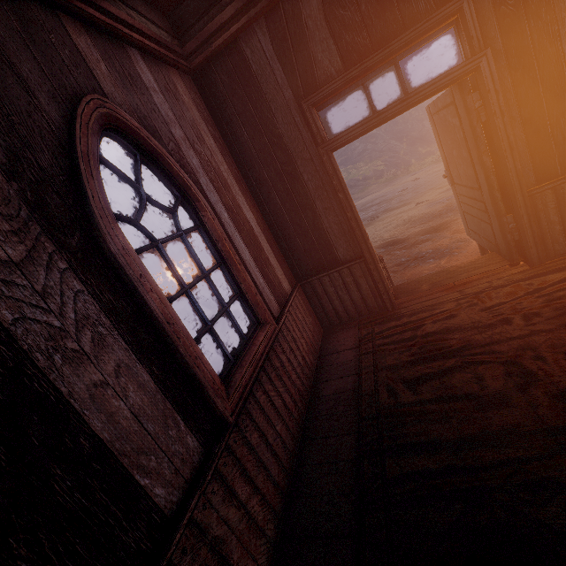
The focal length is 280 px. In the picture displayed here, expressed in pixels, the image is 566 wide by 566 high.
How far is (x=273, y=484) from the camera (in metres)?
2.08

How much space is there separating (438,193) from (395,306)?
36.8 feet

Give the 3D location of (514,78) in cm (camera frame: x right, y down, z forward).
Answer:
(223, -198, 273)

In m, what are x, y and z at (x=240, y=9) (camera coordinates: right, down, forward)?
(-0.45, -2.88, 2.97)

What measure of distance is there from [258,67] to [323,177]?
1.40 meters

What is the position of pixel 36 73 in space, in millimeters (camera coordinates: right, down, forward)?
(-1395, -1184, 1603)

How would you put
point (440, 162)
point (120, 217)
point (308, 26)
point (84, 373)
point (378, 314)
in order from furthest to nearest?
point (440, 162) → point (378, 314) → point (308, 26) → point (120, 217) → point (84, 373)

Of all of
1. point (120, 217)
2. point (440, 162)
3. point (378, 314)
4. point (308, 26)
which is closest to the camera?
point (120, 217)

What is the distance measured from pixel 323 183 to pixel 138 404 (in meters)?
3.05

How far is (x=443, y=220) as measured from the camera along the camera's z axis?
9109mm

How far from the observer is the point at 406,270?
713 centimetres

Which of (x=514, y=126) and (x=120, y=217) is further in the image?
(x=514, y=126)

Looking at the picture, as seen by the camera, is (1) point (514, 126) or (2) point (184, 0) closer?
(1) point (514, 126)

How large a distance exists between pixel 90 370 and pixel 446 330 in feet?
10.1

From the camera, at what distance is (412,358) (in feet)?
9.28

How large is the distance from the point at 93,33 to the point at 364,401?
375 cm

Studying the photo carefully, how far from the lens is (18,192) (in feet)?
4.27

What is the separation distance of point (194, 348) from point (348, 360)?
210 centimetres

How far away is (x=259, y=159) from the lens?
3.59m

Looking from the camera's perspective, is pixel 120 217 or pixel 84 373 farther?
pixel 120 217

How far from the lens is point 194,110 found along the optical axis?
318 centimetres

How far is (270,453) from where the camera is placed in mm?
2166

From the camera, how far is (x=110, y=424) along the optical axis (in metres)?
1.30
